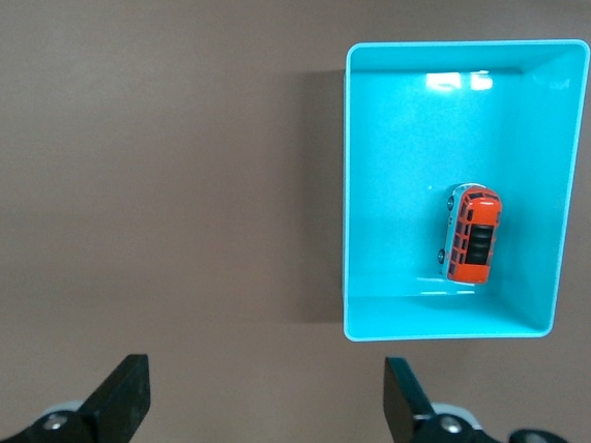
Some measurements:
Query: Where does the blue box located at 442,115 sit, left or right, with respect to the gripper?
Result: right
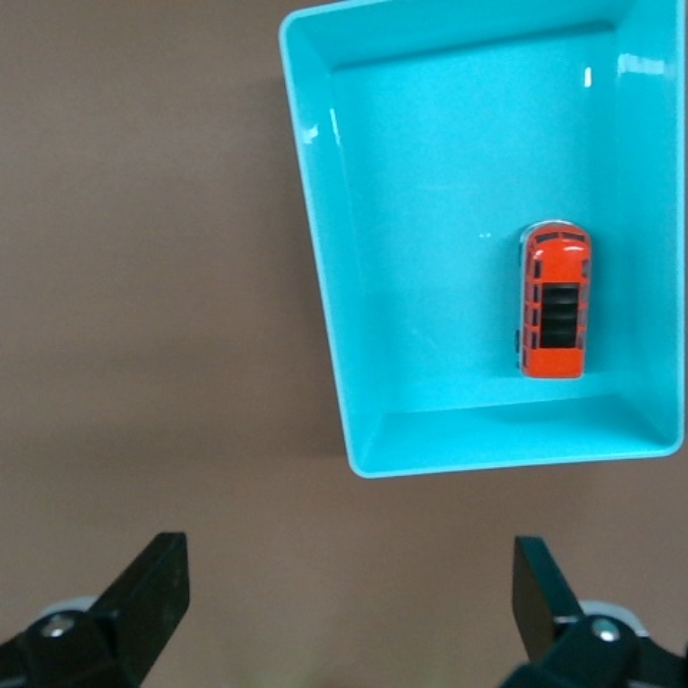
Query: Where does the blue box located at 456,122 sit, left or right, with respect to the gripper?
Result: right
